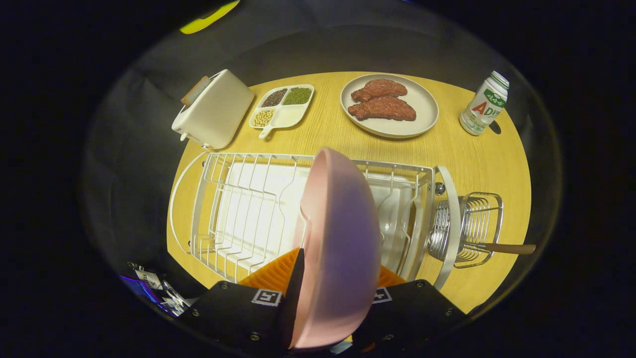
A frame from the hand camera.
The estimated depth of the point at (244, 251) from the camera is 0.266 meters.
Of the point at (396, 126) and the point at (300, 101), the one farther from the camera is the point at (300, 101).
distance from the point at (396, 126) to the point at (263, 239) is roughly 0.337 meters
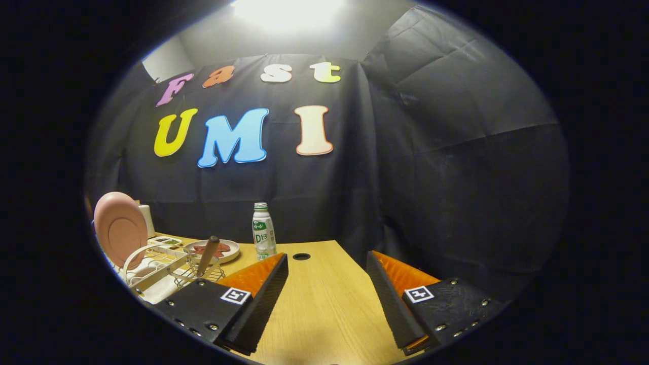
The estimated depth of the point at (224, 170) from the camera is 0.622 meters.
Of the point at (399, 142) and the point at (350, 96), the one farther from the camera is the point at (350, 96).
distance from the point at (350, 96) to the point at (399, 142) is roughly 0.437 meters
